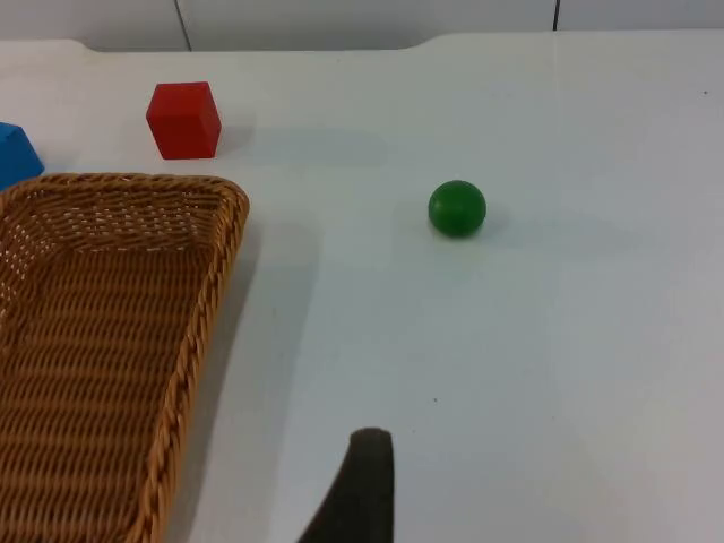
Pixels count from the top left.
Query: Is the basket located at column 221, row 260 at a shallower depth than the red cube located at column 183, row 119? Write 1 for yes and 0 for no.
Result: 1
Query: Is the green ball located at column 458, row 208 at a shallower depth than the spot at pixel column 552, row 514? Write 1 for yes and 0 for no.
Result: 0
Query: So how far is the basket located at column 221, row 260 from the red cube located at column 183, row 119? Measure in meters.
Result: 0.196
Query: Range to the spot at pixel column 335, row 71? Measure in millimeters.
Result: 706
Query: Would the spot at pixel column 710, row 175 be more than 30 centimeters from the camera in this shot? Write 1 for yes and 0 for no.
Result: 1
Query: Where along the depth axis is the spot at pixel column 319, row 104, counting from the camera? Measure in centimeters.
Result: 67.1
